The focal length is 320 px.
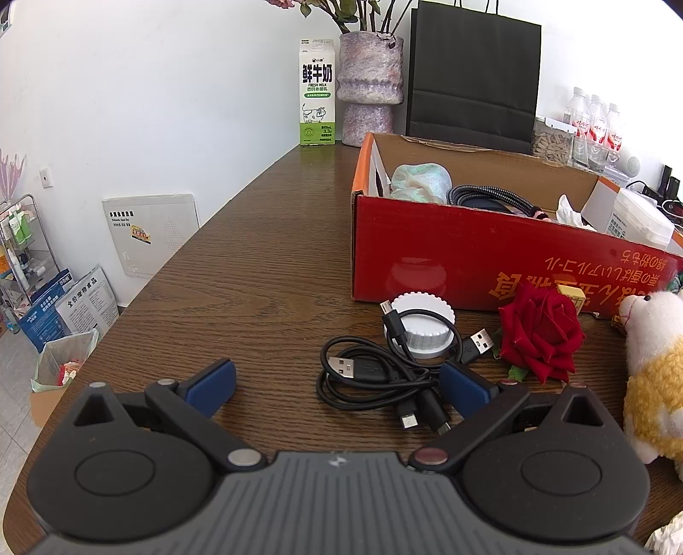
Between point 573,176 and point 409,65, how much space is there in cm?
41.8

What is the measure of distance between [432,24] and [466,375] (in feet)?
2.058

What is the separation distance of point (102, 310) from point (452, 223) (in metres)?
1.396

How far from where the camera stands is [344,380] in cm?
14.2

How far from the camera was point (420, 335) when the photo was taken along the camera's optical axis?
158 millimetres

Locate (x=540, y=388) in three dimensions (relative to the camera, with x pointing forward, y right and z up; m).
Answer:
(0.144, 0.111, -0.057)

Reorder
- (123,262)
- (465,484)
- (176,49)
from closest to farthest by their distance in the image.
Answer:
(465,484)
(176,49)
(123,262)

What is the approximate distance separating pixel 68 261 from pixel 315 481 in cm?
163.8

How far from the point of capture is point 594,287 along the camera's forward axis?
0.167 m

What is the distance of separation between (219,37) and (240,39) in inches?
2.47

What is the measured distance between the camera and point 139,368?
155 millimetres

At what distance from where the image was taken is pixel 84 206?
90.2 cm

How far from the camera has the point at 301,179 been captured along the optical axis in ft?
1.374

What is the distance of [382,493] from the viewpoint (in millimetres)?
48

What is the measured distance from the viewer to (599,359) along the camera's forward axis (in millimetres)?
156

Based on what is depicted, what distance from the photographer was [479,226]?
15.6 centimetres

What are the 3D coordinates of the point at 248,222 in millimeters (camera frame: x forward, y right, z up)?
(306, -91, 63)

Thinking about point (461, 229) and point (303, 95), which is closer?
point (461, 229)

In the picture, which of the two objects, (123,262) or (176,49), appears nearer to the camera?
(176,49)

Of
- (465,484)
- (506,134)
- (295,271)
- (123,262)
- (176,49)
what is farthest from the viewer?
(123,262)

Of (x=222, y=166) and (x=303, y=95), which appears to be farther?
(x=222, y=166)

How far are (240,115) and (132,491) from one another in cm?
81.4

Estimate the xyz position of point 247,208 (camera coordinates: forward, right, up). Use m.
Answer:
(0.335, -0.101, 0.085)
